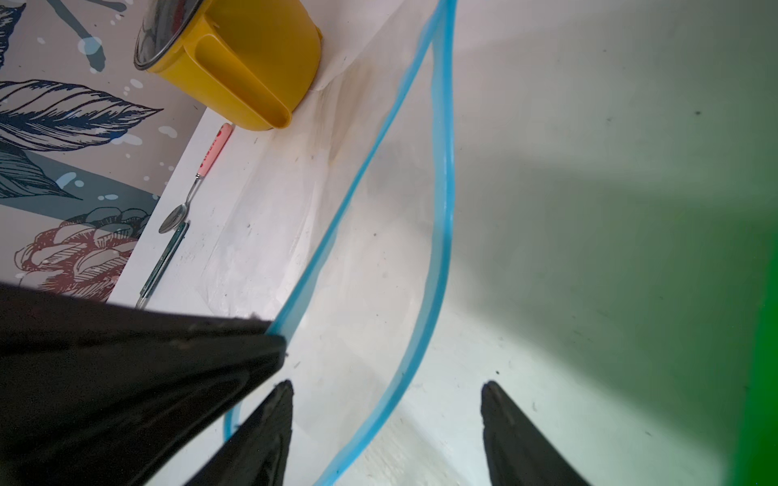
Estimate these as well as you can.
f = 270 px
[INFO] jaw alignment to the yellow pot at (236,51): 139 millimetres left, 120 millimetres up
